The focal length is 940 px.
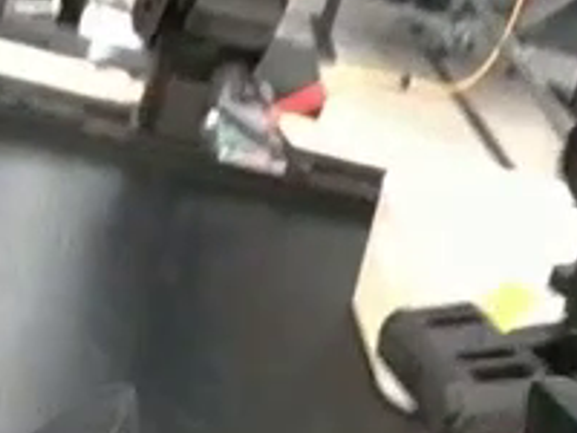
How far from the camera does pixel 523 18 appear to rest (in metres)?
4.611

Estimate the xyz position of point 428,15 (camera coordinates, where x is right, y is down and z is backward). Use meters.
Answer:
(0.690, -0.988, -4.757)

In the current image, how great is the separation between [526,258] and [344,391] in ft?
0.518

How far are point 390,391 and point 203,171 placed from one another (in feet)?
0.814

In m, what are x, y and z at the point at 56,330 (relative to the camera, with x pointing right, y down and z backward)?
(-0.116, 0.057, -0.462)

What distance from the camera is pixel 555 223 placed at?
58.2 cm

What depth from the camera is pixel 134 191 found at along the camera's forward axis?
2.058 ft

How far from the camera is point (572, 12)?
15.523 ft

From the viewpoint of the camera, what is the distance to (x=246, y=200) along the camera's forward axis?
66.3 cm

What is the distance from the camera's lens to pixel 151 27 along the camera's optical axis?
662 millimetres

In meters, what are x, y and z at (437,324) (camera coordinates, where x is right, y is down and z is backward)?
(0.047, 0.035, -0.300)

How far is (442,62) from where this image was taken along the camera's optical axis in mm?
4640

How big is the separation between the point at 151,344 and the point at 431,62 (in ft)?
13.887

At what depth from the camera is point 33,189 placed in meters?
0.589

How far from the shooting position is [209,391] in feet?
1.495
